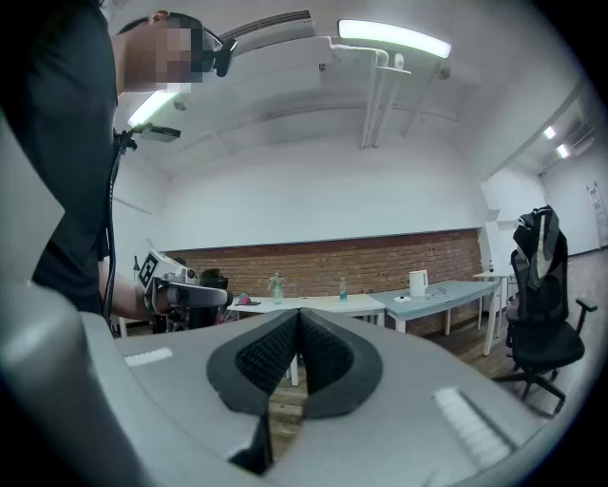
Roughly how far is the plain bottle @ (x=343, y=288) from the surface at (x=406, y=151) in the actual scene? about 2.19 meters
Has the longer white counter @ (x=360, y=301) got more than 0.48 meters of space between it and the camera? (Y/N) Y
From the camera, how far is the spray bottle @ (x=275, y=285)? about 1.37 meters
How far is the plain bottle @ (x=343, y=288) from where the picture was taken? about 1.29 meters
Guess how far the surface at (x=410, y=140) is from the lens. about 1.76 meters
